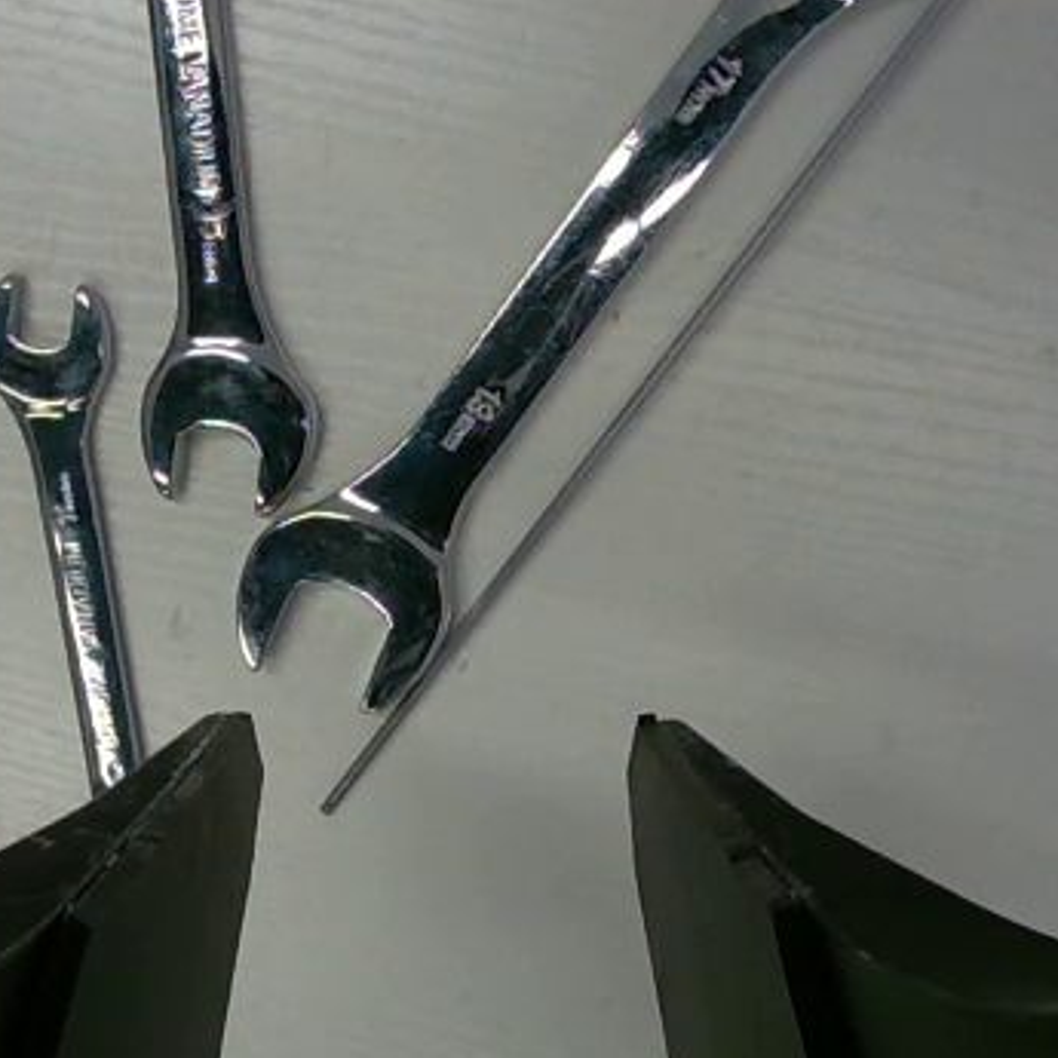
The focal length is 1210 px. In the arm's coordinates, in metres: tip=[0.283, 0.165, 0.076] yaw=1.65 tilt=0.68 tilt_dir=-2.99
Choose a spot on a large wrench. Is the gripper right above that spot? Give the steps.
Large wrench: pixel (575, 302)
Going straight down, the gripper lands at: (468, 618)
Gap right in the image ~ 0.020 m
Gap up in the image ~ 0.057 m
Image right, in the arm's axes = (cos(yaw), sin(yaw)) = (cos(1.65), sin(1.65)) = (-0.079, 0.997)
Image up, in the arm's axes = (-sin(yaw), cos(yaw)) = (-0.997, -0.079)
Move = gap right * image right + gap up * image up = 0.020 * (-0.079, 0.997) + 0.057 * (-0.997, -0.079) = (-0.058, 0.015) m
Target = tip + move = (0.283, 0.165) + (-0.058, 0.015) = (0.225, 0.180) m
Length of the move = sqrt((-0.058)**2 + 0.015**2) = 0.060 m
Lined up (within 0.02 m)? 0.060 >= 0.02, so no
